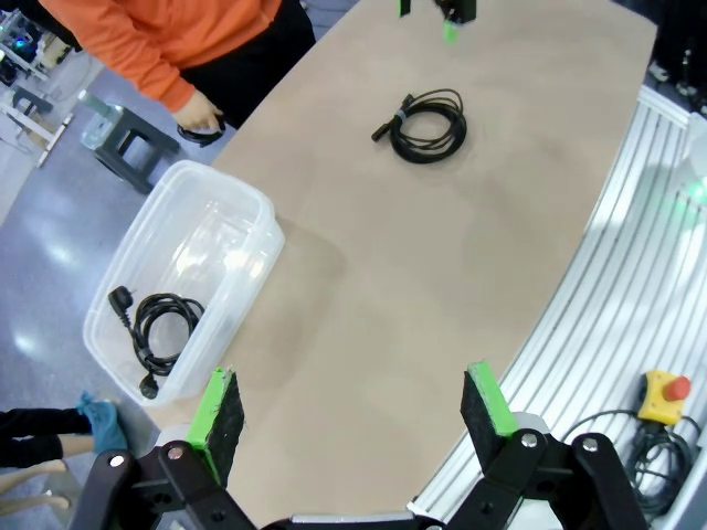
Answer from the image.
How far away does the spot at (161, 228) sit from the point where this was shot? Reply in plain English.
The depth is 588mm.

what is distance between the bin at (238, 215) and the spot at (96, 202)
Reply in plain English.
It's about 1973mm.

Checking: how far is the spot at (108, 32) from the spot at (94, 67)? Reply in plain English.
That's roughly 2955mm.

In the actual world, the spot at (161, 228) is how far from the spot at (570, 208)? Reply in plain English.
Roughly 623mm in a straight line.

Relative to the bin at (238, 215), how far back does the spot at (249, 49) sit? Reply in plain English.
Around 179mm deeper.

